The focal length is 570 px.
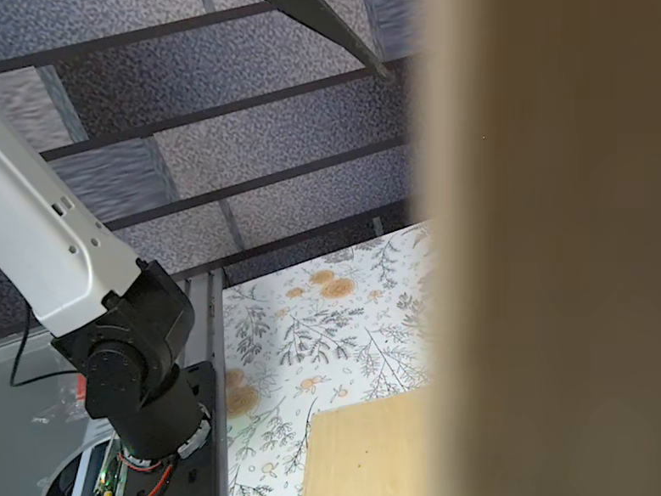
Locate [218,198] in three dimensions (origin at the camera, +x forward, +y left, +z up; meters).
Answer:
(0.795, 0.133, 0.057)

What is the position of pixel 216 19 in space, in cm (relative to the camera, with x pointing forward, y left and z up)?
(71.0, 11.7, 23.8)

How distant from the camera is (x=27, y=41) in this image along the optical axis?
2.291 ft

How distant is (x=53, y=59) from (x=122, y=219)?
0.585 ft

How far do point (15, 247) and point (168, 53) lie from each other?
0.354 meters

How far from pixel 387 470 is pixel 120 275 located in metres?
0.234

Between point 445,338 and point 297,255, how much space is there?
2.577ft

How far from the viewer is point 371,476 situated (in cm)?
41.0

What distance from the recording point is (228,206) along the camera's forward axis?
80.3 centimetres

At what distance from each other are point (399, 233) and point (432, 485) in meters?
0.640

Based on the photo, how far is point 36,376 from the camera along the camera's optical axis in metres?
0.667

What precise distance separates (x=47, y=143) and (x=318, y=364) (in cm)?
41.3

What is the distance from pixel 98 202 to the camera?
30.53 inches

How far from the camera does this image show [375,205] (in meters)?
0.834

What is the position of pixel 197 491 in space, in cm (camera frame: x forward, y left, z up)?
(45.4, 9.5, -17.2)

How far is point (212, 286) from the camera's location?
72.0 centimetres

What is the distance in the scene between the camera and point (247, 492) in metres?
0.448

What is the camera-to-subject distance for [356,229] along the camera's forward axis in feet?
2.765
